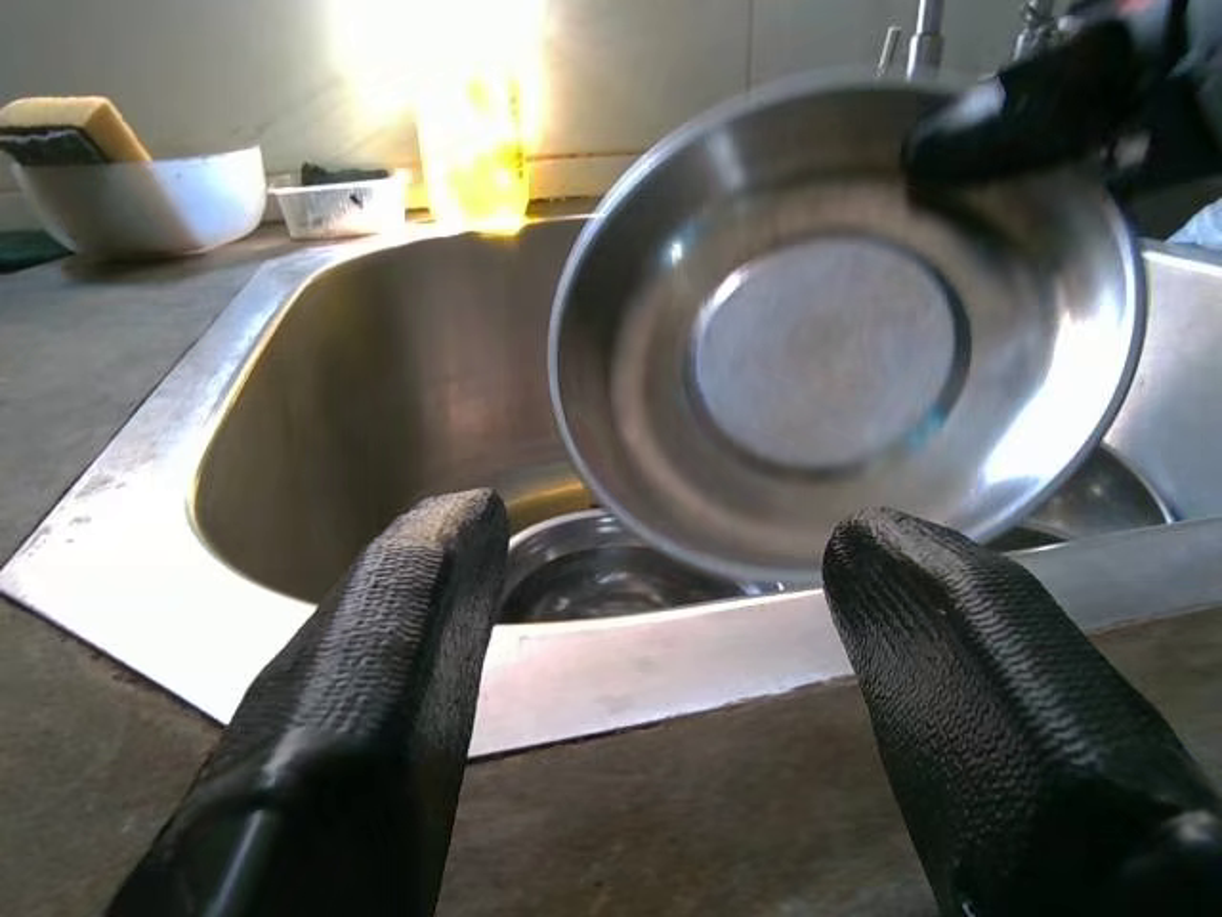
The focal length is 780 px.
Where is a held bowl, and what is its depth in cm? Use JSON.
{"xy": [841, 344], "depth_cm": 27.1}
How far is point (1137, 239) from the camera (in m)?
0.223
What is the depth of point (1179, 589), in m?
0.138
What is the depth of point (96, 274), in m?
0.442
